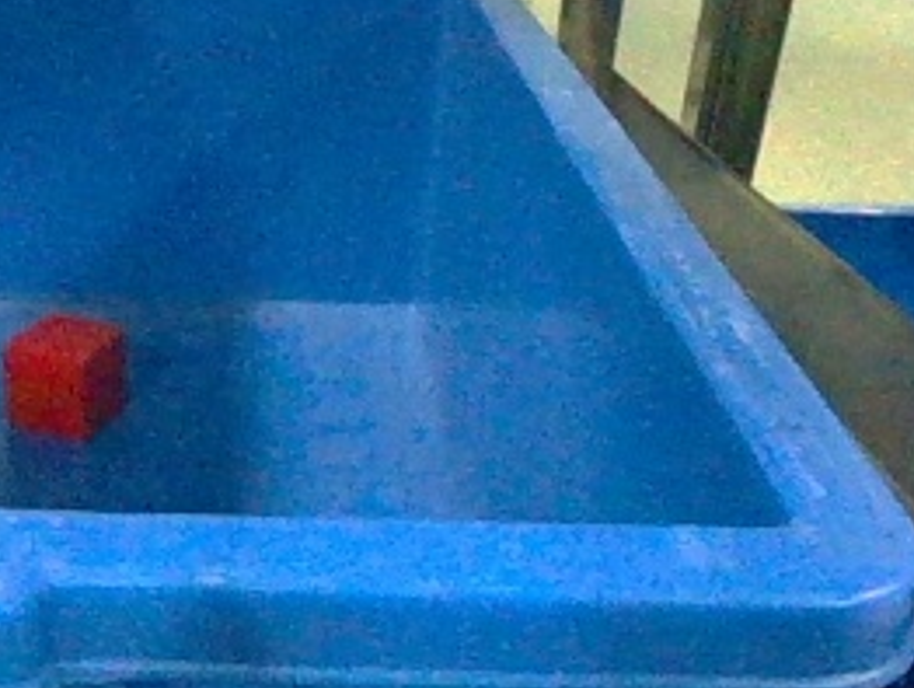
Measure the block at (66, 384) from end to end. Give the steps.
Real size ≈ 5.0 cm
Opposite edges: (66, 316), (66, 441)
Size in pixels = 441 - 316 = 125 px
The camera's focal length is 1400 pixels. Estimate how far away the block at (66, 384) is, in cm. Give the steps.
Distance from the camera = focal length * real size / size in pixels = 1400 * 5.0 / 125 = 56.0 cm
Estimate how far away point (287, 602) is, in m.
0.179
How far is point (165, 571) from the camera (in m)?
0.180
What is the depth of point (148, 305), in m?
0.667
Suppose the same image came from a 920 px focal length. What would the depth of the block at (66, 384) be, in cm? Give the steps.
Distance from the camera = focal length * real size / size in pixels = 920 * 5.0 / 125 = 36.8 cm
